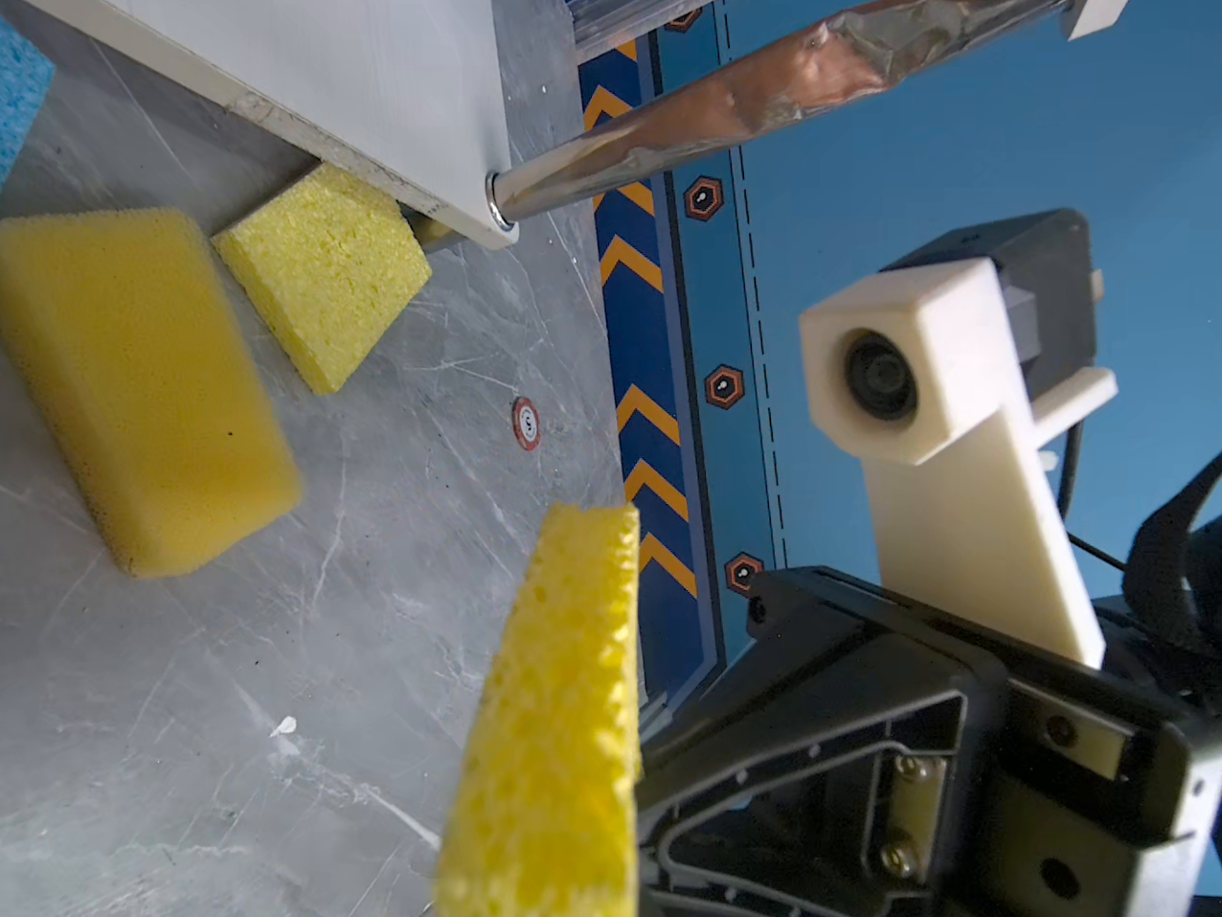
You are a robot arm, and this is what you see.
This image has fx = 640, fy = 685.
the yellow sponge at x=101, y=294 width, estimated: 2.9 inches
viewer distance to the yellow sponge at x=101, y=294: 8.3 inches
